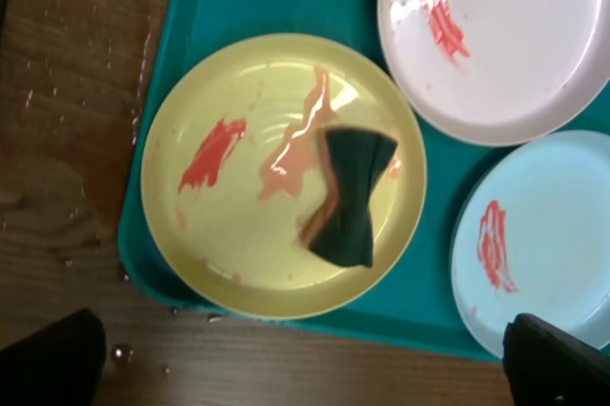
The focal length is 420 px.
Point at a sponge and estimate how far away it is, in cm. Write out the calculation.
Pixel: (357, 150)
Edge pixels: (332, 262), (360, 129)
Size in pixels = √((360 − 332)² + (262 − 129)²) = 136 px
Real size ≈ 8.7 cm
Distance = focal length × real size ÷ size in pixels = 420 × 8.7 ÷ 136 = 26.9 cm
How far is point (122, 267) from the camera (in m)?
0.279
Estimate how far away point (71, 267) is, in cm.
27.3
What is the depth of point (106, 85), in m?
0.261
